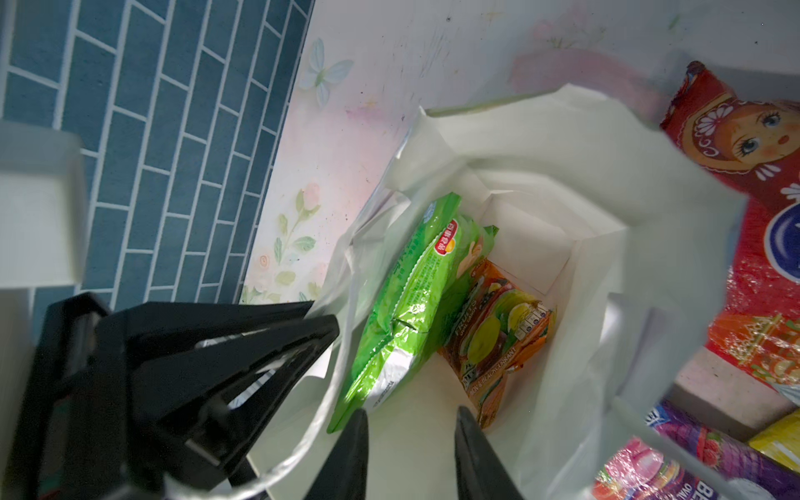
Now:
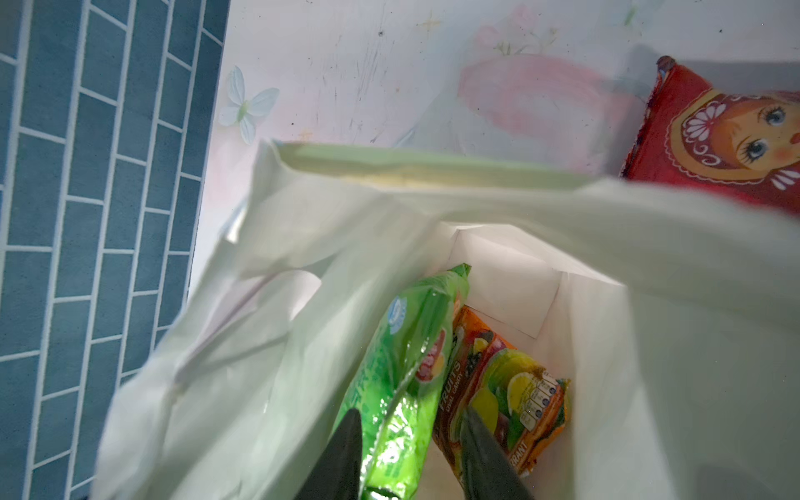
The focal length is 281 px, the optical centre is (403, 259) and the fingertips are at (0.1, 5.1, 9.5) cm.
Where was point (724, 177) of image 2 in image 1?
[718, 166]
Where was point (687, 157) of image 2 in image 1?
[692, 148]
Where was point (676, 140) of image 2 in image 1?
[687, 133]
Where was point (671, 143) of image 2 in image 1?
[683, 135]
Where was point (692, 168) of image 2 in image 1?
[694, 157]
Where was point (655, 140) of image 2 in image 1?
[672, 132]
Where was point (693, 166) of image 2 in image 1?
[695, 156]
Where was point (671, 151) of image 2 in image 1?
[681, 142]
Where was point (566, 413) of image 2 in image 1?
[549, 333]
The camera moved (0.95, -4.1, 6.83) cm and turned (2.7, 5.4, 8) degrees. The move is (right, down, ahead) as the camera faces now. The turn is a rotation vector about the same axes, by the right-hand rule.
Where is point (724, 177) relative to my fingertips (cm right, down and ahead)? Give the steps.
Match in image 1: (718, 166)
Lens distortion: small
With the camera's turn undone = (718, 166) rotated by (-2.7, -5.4, -8) degrees = (647, 151)
Shift in x = 647 − 724 = -77 px
Pixels from centre = 647 − 403 = 244 px
Depth = (focal length × move right − pixels from centre × move ahead) / shift = (281 × 0.95 − 244 × 6.83) / (-77) = (266.95 − 1666.52) / (-77) = -1399.57 / (-77) = 18.2 cm
Right of the camera ≈ 20.8 cm
Down from the camera ≈ -5.0 cm
From the fingertips = (right, down, depth) − fingertips = (20.8, -5.0, 18.2) − (0.1, 5.1, 9.5) = (20.7, -10.1, 8.7) cm
If I closed now, would that point be between the fingertips? no
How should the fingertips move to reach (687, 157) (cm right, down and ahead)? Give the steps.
Match in image 1: (692, 148)
Lens distortion: small
With the camera's turn undone = (692, 148) rotated by (-2.7, -5.4, -8) degrees = (623, 138)
Shift in x = 623 − 687 = -64 px
Pixels from centre = 623 − 403 = 220 px
Depth = (focal length × move right − pixels from centre × move ahead) / shift = (281 × 0.95 − 220 × 6.83) / (-64) = (266.95 − 1502.6) / (-64) = -1235.65 / (-64) = 19.3 cm
Right of the camera ≈ 19.5 cm
Down from the camera ≈ -6.5 cm
From the fingertips = (right, down, depth) − fingertips = (19.5, -6.5, 19.3) − (0.1, 5.1, 9.5) = (19.4, -11.6, 9.8) cm
If I closed now, would that point be between the fingertips? no
